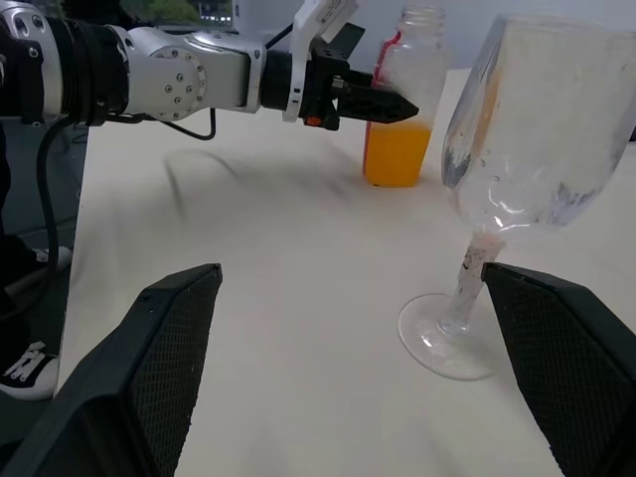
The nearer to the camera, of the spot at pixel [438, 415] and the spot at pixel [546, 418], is the spot at pixel [546, 418].
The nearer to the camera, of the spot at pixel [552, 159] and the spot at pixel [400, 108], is the spot at pixel [552, 159].
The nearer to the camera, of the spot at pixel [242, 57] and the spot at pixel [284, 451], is the spot at pixel [284, 451].
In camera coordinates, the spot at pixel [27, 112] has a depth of 251 millimeters.
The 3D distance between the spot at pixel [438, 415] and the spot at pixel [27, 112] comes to 308 millimeters.
